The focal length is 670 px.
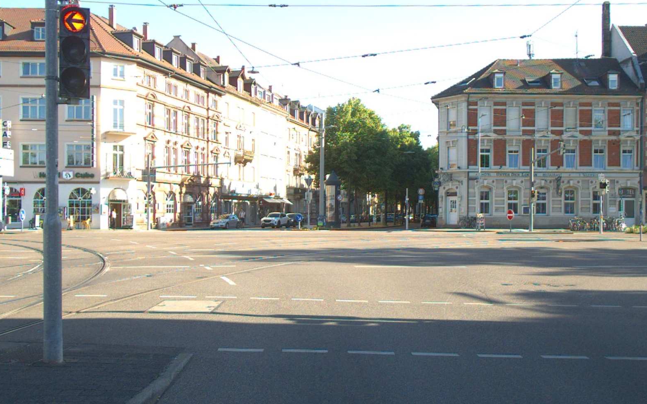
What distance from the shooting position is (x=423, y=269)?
16.3m

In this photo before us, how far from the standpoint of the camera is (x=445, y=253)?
21576 mm

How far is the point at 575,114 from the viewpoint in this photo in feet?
191

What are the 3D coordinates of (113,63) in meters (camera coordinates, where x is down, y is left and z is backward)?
(-11.43, 18.15, -57.79)

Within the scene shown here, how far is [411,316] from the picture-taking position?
9280mm

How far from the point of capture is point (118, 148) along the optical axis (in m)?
58.1

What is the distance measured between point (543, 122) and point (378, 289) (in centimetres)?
5013

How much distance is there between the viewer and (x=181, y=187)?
67458 millimetres

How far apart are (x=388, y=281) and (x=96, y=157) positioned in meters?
48.6

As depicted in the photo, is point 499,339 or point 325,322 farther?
point 325,322

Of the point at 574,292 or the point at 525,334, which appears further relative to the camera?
the point at 574,292

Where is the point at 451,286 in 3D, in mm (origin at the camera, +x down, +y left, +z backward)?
(1560, -2475, -12833)

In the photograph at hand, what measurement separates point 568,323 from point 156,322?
5.42 metres

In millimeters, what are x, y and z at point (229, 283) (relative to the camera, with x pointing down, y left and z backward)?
(1469, 1766, -12486)

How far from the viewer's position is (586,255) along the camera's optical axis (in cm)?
2083

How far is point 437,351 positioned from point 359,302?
351cm

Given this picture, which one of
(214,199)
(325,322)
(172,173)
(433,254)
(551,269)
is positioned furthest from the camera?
(214,199)

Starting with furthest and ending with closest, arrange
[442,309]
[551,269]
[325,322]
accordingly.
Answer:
[551,269] → [442,309] → [325,322]

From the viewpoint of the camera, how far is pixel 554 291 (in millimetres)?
12290

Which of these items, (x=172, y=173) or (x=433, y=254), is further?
(x=172, y=173)

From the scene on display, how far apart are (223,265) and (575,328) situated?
9.90m

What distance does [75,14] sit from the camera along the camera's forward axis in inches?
240

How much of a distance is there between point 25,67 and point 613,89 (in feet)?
168
